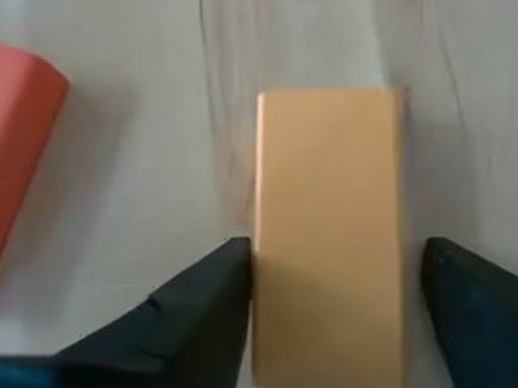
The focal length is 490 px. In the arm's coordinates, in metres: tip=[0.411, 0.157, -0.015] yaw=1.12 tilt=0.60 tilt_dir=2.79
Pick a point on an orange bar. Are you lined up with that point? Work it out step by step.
Orange bar: at (326, 341)
Spot straight below the gripper: (347, 263)
Offset right in the image ≈ -0.005 m
Offset up in the image ≈ -0.016 m
Image right, in the arm's axes = (cos(yaw), sin(yaw)) = (cos(1.12), sin(1.12)) = (0.436, 0.900)
Image up, in the arm's axes = (-sin(yaw), cos(yaw)) = (-0.900, 0.436)
Move = offset right × image right + offset up × image up = -0.005 × (0.436, 0.900) + (-0.016) × (-0.900, 0.436) = (0.012, -0.011) m
Goal = tip + move = (0.411, 0.157) + (0.012, -0.011) = (0.423, 0.146) m
Length of the move = √(0.012² + (-0.011)²) = 0.016 m
Lined up (within 0.02 m)? 0.016 < 0.02, so yes
